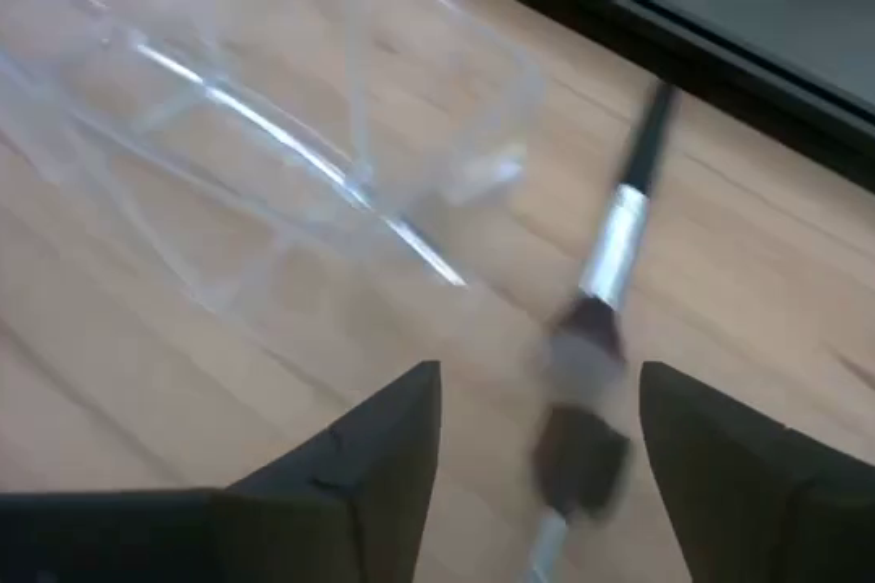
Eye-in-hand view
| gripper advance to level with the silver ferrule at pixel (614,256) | 75 mm |
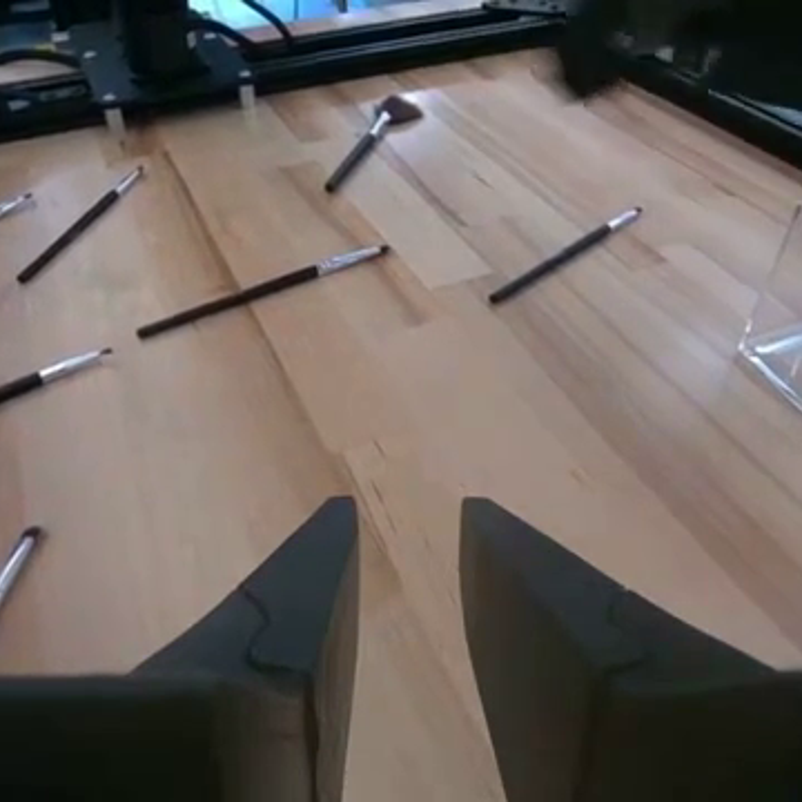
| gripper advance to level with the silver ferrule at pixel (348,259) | 324 mm |
